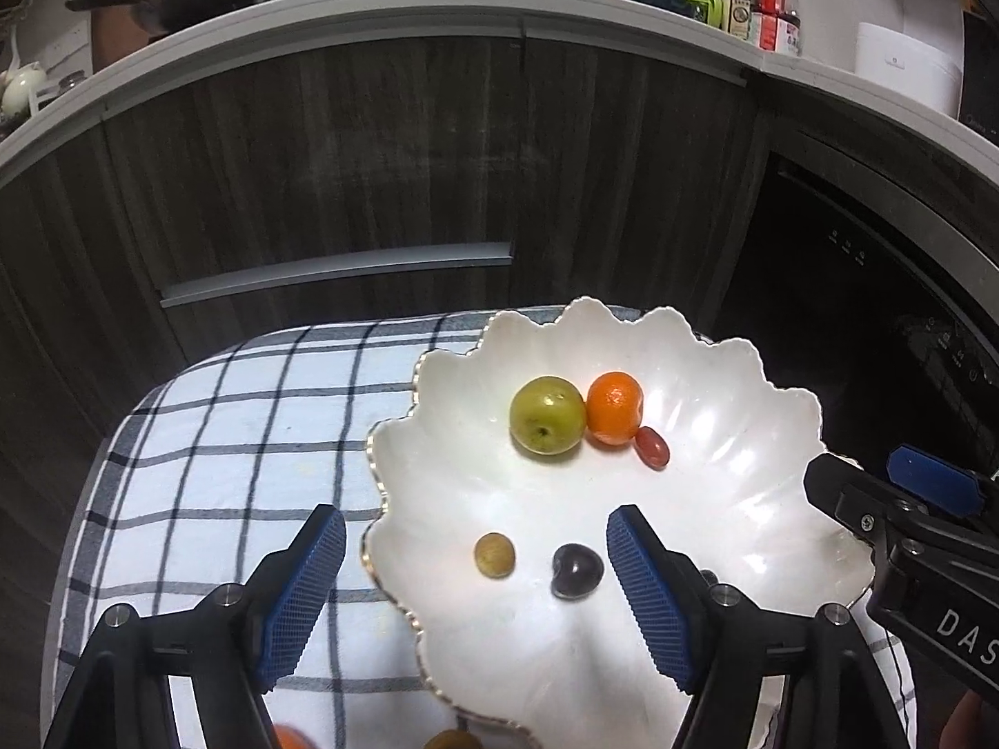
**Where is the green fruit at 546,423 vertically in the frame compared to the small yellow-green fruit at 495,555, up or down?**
up

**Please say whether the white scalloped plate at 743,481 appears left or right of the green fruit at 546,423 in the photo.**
right

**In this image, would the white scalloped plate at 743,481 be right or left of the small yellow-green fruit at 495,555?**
right

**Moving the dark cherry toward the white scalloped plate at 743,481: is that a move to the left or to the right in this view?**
right

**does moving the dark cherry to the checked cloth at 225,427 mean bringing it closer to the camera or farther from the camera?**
farther

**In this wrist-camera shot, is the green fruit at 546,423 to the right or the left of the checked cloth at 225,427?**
right

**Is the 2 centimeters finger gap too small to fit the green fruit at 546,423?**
Yes.

